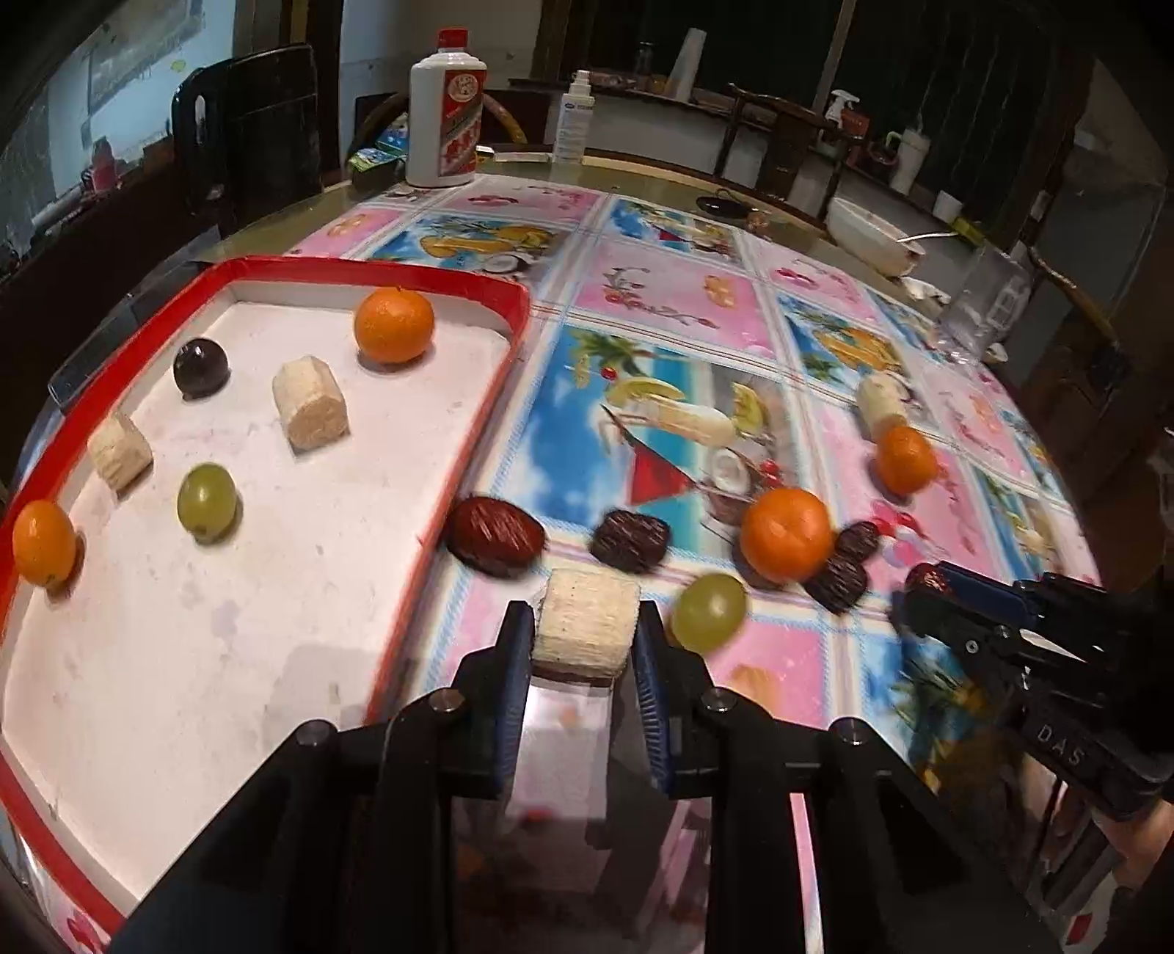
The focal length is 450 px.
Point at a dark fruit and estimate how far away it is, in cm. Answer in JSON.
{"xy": [629, 541], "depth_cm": 14.3}
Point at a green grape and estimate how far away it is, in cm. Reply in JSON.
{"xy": [711, 607], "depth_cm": 12.5}
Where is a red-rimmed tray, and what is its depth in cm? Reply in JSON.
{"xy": [279, 630], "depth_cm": 11.2}
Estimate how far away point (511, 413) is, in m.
0.185
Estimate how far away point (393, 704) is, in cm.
11.1
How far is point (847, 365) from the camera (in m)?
0.273
